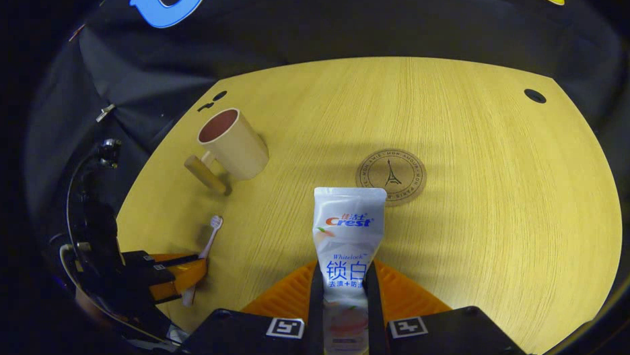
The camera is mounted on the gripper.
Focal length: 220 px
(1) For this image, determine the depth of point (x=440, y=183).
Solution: About 24.7 centimetres.
